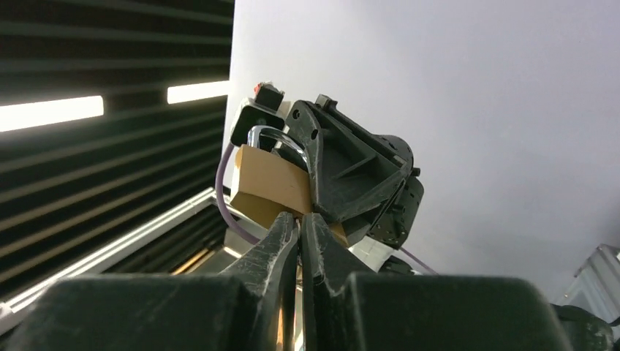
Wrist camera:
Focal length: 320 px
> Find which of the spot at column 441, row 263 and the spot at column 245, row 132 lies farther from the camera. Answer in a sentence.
The spot at column 441, row 263 is the more distant one.
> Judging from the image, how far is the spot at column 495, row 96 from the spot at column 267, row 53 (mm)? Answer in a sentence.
They're about 512 mm apart.
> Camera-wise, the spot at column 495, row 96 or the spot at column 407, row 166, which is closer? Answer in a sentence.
The closer one is the spot at column 407, row 166.
